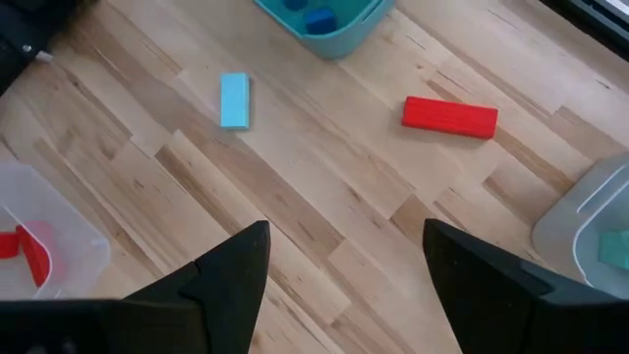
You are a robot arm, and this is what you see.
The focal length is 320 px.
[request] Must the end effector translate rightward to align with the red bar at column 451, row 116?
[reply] Yes
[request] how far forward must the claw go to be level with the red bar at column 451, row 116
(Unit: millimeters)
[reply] 227
